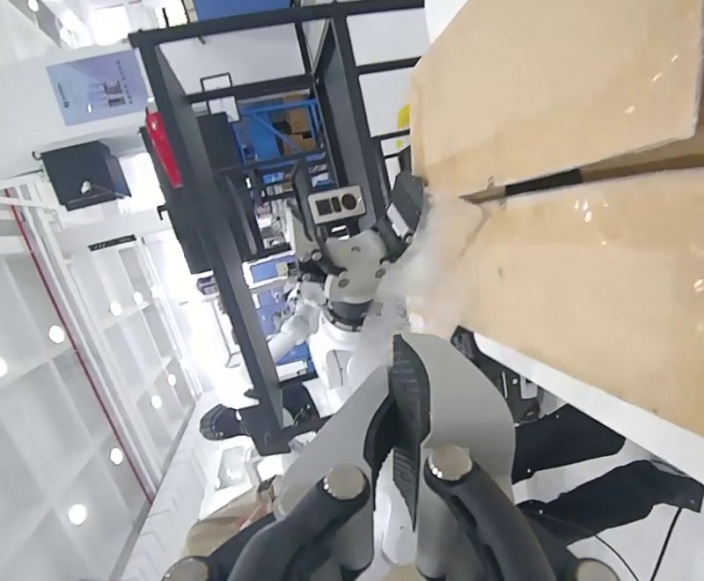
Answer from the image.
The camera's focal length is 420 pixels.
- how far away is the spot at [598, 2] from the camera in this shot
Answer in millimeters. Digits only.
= 173
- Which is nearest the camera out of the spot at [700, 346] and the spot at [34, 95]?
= spot at [700, 346]
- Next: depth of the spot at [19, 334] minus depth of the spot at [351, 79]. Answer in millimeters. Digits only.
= 3620
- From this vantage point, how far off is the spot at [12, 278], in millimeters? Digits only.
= 4664
